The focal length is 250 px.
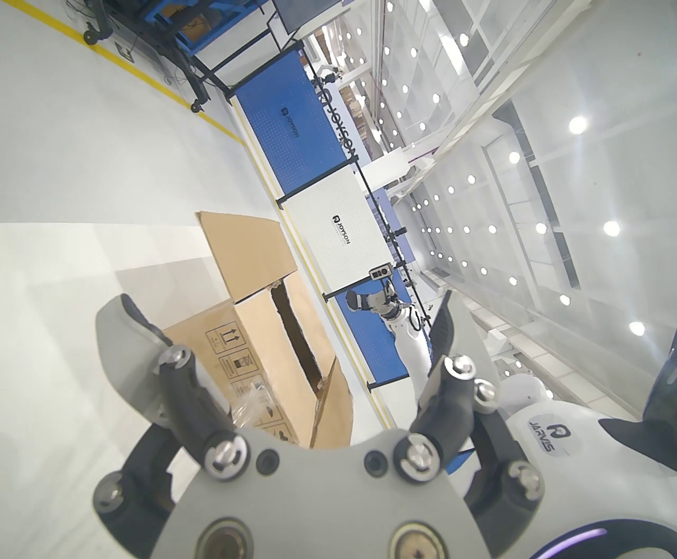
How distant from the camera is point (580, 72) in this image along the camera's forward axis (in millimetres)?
3251

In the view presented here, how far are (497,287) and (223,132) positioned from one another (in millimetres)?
7552

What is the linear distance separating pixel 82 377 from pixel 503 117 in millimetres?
6978

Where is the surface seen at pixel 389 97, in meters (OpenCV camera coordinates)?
(1.783, -5.079, 6.717)

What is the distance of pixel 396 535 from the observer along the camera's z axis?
0.045 meters

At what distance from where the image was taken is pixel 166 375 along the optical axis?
0.242 ft

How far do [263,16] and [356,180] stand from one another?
1.825m

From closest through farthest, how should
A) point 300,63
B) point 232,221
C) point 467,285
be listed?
point 232,221
point 300,63
point 467,285

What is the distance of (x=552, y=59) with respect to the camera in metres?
3.526

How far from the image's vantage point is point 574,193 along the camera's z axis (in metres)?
4.132

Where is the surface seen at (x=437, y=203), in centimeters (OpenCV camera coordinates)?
(341.4, -243.9, 754.1)

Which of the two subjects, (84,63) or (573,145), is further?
(573,145)

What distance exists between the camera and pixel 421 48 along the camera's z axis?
5.093 m

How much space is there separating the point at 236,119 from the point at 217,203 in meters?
1.898

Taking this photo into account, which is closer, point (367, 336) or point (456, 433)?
point (456, 433)

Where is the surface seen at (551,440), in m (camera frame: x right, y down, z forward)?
(0.376, 0.256, 0.387)

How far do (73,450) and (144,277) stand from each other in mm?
244

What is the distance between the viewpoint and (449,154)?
6.654 meters

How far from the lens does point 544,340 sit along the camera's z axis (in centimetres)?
559.1

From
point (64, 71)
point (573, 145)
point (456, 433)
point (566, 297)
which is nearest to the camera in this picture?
point (456, 433)

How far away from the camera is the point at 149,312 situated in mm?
380

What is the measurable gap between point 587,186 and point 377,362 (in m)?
4.550

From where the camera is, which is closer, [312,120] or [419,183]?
[312,120]
